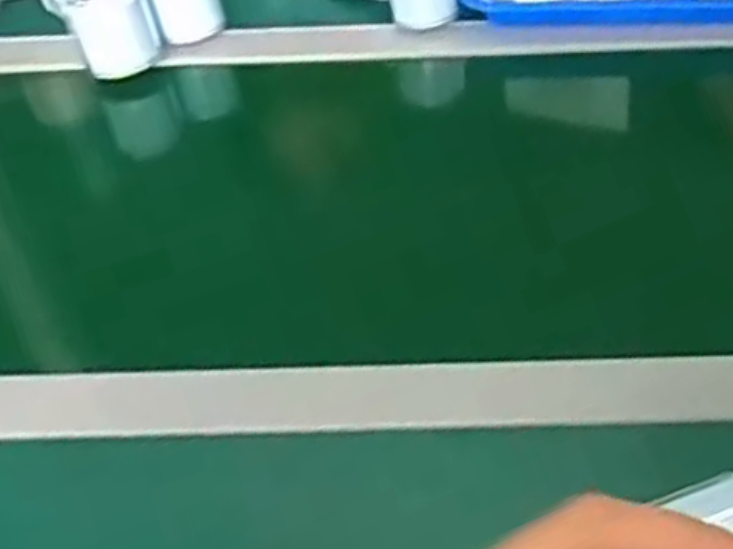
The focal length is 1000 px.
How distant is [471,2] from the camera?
751mm

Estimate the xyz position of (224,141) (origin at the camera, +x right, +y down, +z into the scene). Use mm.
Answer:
(-153, -147, 1112)

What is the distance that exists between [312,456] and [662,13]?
0.43m

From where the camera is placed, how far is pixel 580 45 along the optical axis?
76.0 cm

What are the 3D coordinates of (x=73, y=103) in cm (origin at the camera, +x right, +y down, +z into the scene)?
(-27.4, -16.5, 97.7)

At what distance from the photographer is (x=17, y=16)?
85.1 cm

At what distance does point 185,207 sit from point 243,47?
368 millimetres

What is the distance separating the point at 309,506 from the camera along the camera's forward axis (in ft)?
1.77

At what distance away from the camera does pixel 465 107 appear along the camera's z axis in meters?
1.05

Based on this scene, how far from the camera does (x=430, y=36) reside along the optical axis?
0.77 m

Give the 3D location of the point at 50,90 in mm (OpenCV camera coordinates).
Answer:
(-290, -173, 956)

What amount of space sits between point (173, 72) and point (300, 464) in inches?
14.77

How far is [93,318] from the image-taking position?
109.4cm

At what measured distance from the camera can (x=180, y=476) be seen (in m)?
0.55

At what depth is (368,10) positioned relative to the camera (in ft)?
2.77

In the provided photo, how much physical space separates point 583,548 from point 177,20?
649 mm
